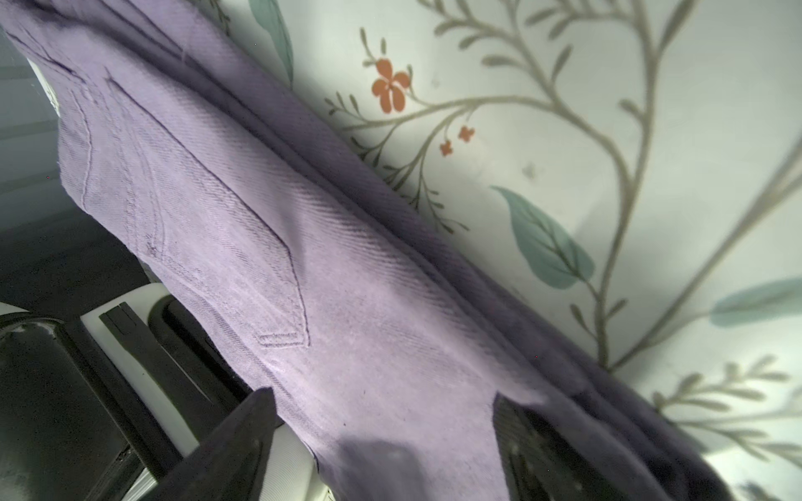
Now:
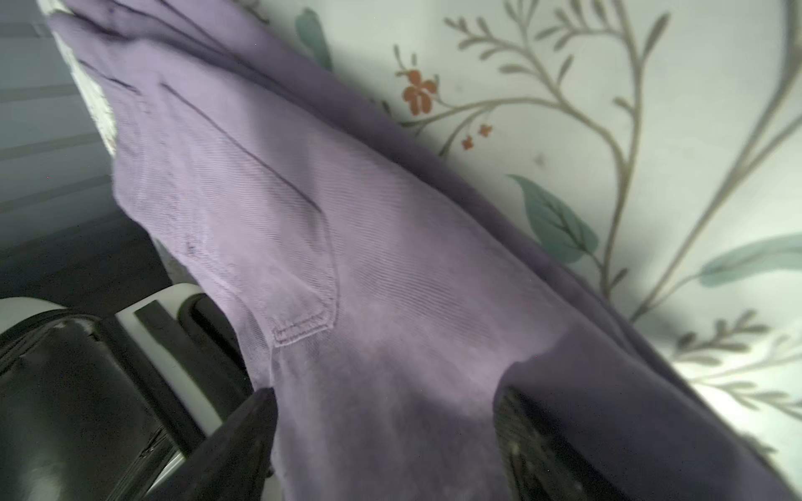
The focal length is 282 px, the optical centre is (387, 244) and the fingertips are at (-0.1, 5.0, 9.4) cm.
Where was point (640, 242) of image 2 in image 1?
[643, 272]
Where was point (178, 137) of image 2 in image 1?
[132, 136]
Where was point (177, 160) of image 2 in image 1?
[132, 157]
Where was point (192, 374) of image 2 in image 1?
[162, 383]
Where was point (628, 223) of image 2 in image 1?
[630, 250]
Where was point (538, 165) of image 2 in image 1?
[527, 177]
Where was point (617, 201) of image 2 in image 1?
[619, 223]
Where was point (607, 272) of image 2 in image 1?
[603, 301]
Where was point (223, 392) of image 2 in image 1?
[194, 403]
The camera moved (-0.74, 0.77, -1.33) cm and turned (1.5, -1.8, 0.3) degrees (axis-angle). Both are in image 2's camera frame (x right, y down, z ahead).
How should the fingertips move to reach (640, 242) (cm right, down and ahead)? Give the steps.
Same point in image 1: (643, 272)
Lens distortion: small
With the camera's turn undone = (643, 272) rotated by (-1.5, 1.8, -0.3) degrees = (661, 279)
Disparity in y = 279 - 242 = 37 px
Pixels from centre = 279 - 244 = 35 px
Depth = (focal length * move down - pixels from centre * move ahead) / disparity = (282 * 0.77 - 35 * (-1.33)) / 37 = (217.14 - (-46.55)) / 37 = 263.69 / 37 = 7.1 cm
Right of the camera = (x - centre x) * depth / focal length = (640 - 387) * 7.1 / 282 = 6.4 cm
Down from the camera = (y - centre y) * depth / focal length = (242 - 244) * 7.1 / 282 = -0.1 cm
From the fingertips = (right, down, depth) - fingertips = (6.4, -0.1, 7.1) - (-0.1, 5.0, 9.4) = (6.5, -5.1, -2.3) cm
Would the fingertips close on that exact spot? no
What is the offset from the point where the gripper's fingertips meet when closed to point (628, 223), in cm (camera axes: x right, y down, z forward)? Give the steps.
Same point in image 1: (630, 250)
Lens distortion: small
With the camera's turn undone = (630, 250) rotated by (-1.5, 1.8, -0.3) degrees = (646, 256)
Disparity in y = 256 - 223 = 33 px
Pixels from centre = 256 - 244 = 12 px
Depth = (focal length * move down - pixels from centre * move ahead) / disparity = (282 * 0.77 - 12 * (-1.33)) / 33 = (217.14 - (-15.96)) / 33 = 233.1 / 33 = 7.1 cm
Right of the camera = (x - centre x) * depth / focal length = (628 - 387) * 7.1 / 282 = 6.1 cm
Down from the camera = (y - centre y) * depth / focal length = (223 - 244) * 7.1 / 282 = -0.5 cm
From the fingertips = (right, down, depth) - fingertips = (6.1, -0.5, 7.1) - (-0.1, 5.0, 9.4) = (6.2, -5.5, -2.3) cm
Would the fingertips close on that exact spot? no
